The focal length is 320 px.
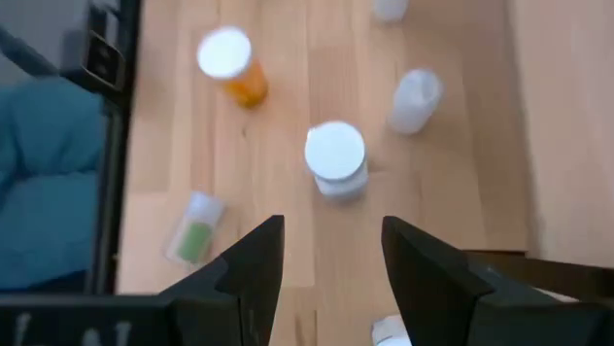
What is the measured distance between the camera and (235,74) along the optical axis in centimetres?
24.8

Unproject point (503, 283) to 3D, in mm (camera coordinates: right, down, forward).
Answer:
(39, 22, 62)

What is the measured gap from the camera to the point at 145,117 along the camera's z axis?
32.6cm

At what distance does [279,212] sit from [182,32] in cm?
22.4

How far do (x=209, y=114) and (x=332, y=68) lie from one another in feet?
0.426

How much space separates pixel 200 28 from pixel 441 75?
0.251 m

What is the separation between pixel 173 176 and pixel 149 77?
115 mm

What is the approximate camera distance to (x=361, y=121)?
29.2cm

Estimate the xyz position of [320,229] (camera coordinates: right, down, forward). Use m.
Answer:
(0.011, 0.050, 0.278)

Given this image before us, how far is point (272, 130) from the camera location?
30.3 cm

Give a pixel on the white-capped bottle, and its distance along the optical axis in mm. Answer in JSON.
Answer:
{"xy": [335, 158], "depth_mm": 204}

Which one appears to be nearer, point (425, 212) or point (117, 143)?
point (425, 212)

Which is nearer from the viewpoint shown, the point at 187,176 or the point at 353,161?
the point at 353,161

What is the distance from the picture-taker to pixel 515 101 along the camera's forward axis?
0.277 meters

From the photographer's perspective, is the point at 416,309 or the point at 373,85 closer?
the point at 416,309

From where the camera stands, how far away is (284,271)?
0.275 metres

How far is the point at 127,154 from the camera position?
32.5cm

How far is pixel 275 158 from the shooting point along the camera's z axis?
297 millimetres
